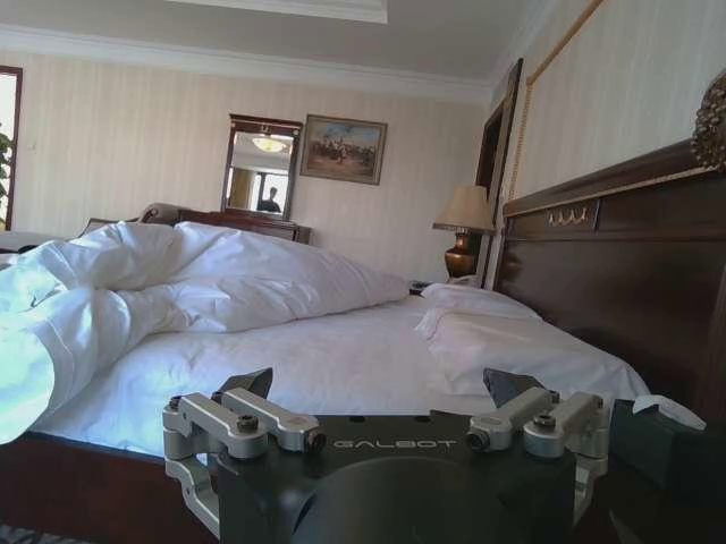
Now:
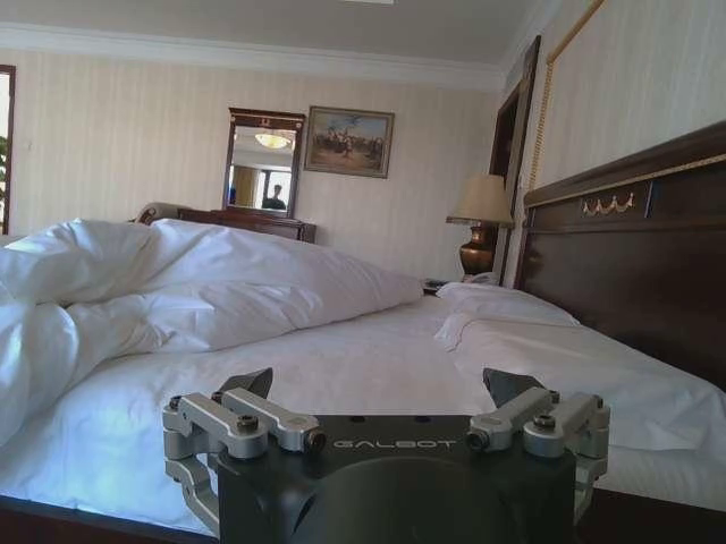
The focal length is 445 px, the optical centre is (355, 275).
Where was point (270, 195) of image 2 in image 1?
[265, 197]
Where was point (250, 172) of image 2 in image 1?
[245, 174]
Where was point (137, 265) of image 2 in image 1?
[167, 260]
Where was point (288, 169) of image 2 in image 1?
[283, 172]
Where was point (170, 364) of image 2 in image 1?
[197, 340]
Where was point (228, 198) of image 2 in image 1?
[226, 200]
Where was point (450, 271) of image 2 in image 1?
[436, 273]
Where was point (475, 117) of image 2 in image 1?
[463, 129]
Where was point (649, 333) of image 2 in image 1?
[593, 326]
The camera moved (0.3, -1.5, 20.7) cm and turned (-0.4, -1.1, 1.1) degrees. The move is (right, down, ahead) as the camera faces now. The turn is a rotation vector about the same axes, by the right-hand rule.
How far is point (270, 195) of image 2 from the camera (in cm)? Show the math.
In image 1: (265, 197)
Lens distortion: small
With the camera's turn undone = (265, 197) rotated by (0.4, 1.1, -1.1) degrees = (272, 196)
Parallax in x = 272 − 270 = 2 px, too small to triangulate
Estimated depth ≈ 426.6 cm
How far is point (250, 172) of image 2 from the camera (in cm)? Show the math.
In image 1: (245, 174)
Lens distortion: small
With the camera's turn undone = (245, 174) rotated by (0.4, 1.1, -1.1) degrees = (252, 173)
Parallax in x = 252 − 250 = 2 px, too small to triangulate
Estimated depth ≈ 426.3 cm
